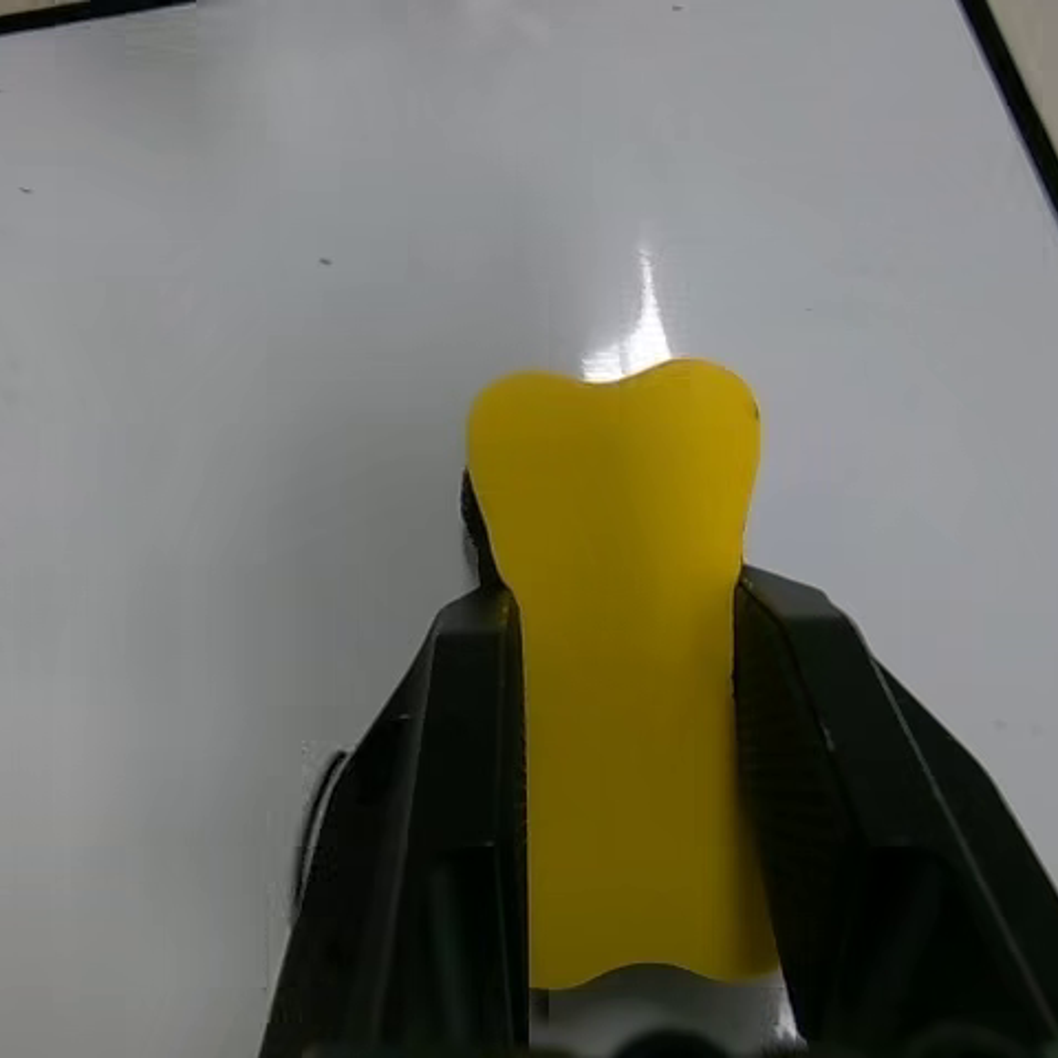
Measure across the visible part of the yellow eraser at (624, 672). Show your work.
Actual span ≈ 6.1 cm
Endpoints: (610, 381), (639, 964)
Span in pixels = √((639 − 610)² + (964 − 381)²) = 584 px
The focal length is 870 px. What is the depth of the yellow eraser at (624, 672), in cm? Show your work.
Depth = focal length × actual span ÷ span in pixels = 870 × 6.1 ÷ 584 = 9.1 cm
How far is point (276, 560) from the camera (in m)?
0.118
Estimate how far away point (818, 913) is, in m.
0.068
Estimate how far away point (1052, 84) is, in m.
0.139
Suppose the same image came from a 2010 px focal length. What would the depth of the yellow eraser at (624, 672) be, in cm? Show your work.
Depth = focal length × actual span ÷ span in pixels = 2010 × 6.1 ÷ 584 = 21.0 cm
